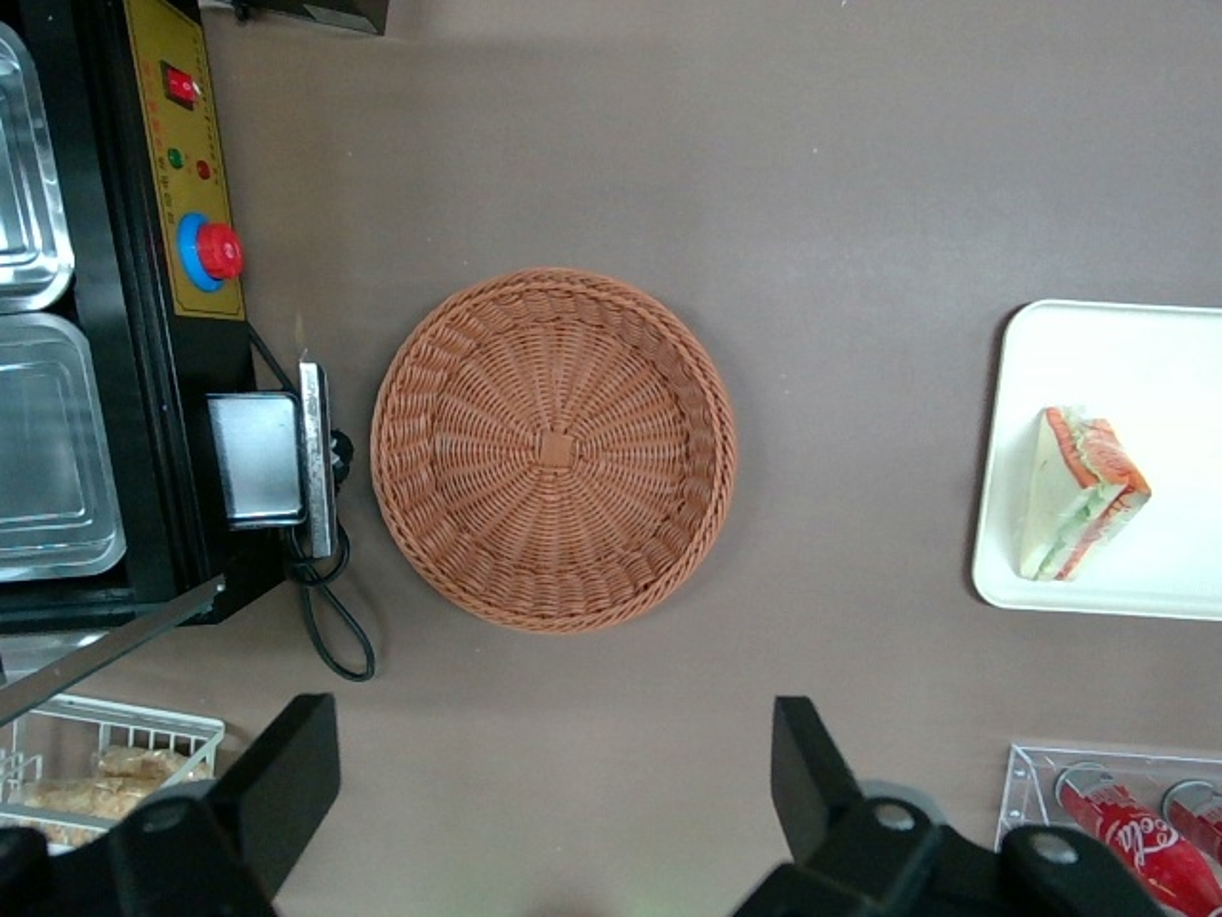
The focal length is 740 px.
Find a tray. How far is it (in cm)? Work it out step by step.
Pixel: (1146, 365)
Opposite edges: (1095, 611), (1112, 304)
Span in pixels = sqrt((1112 - 1095)^2 + (611 - 304)^2) = 307 px
Physical span ≈ 26.4 cm
Distance from the camera = focal length * physical span / span in pixels = 740 * 26.4 / 307 = 63.6 cm
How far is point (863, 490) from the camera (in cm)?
64.2
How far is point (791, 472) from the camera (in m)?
0.641
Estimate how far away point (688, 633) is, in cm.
66.8
